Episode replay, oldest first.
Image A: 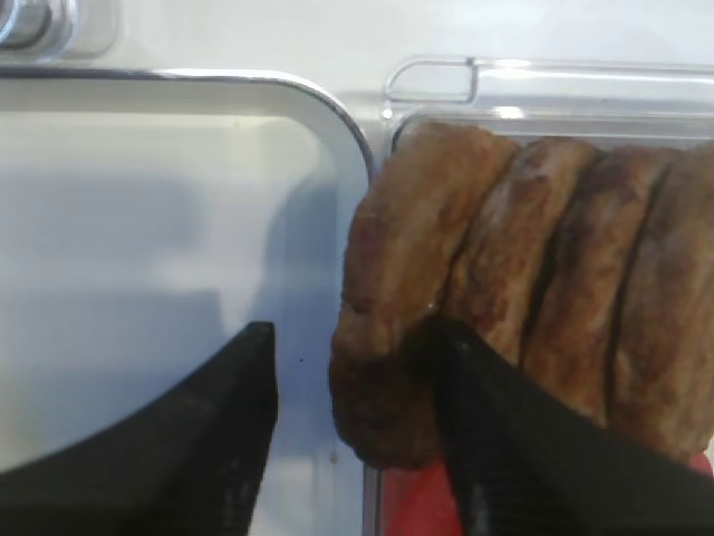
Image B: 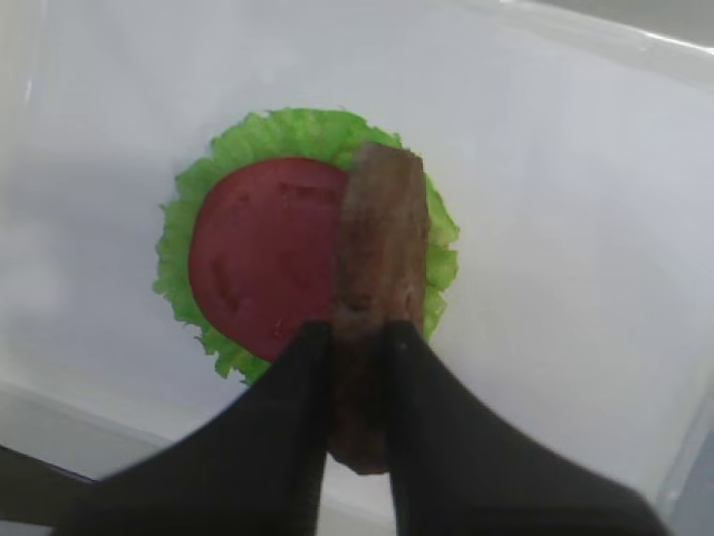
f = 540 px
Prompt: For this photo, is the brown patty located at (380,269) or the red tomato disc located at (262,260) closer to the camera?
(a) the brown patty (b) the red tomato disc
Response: a

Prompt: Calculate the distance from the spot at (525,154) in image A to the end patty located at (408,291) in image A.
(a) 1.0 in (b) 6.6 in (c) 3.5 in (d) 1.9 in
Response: d

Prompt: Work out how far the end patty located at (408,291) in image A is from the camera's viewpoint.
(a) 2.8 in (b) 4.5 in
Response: b

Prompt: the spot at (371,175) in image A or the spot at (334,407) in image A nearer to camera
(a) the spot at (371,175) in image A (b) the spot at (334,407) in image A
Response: b

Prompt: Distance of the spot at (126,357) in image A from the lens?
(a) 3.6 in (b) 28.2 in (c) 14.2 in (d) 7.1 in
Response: d

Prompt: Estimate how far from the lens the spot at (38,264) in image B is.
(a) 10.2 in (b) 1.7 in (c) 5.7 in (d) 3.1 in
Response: a

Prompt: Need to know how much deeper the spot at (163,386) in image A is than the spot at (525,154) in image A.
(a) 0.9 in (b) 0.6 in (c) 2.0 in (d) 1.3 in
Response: c

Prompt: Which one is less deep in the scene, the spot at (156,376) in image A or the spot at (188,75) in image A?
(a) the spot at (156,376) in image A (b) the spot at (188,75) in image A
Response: b

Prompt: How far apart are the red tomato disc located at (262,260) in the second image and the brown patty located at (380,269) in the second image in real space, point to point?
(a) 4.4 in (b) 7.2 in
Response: a

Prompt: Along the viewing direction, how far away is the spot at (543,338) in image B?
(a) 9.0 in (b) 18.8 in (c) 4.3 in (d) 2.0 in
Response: a

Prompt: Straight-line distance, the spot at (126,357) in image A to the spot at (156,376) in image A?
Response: 0.5 in.

